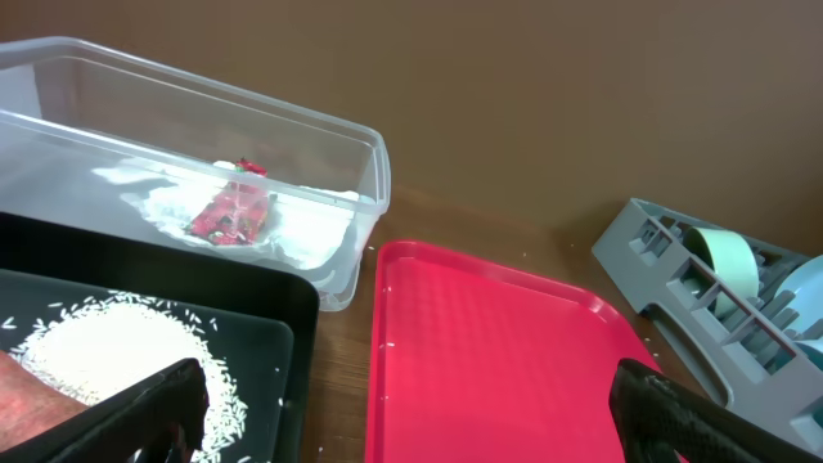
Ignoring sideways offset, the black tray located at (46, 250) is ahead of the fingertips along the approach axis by 6.8 inches.
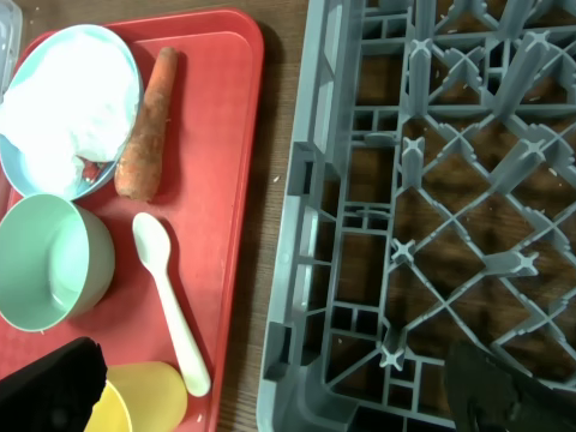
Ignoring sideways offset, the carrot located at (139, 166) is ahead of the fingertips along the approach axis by 9.5 inches.
